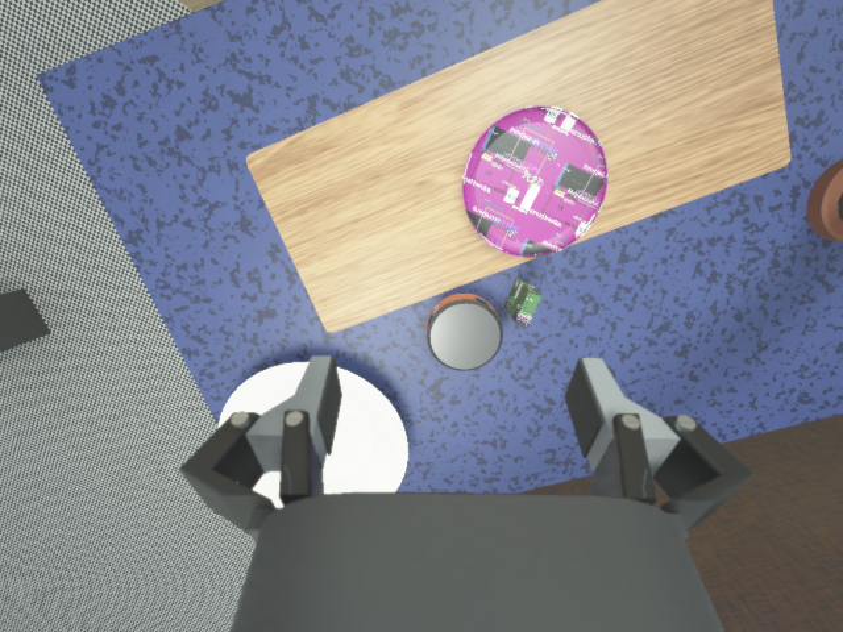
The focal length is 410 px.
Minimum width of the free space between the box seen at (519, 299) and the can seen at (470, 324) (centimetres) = 1.2
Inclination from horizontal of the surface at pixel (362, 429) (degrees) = 0
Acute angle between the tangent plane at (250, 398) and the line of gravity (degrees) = 58
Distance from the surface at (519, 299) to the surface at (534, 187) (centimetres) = 12.1
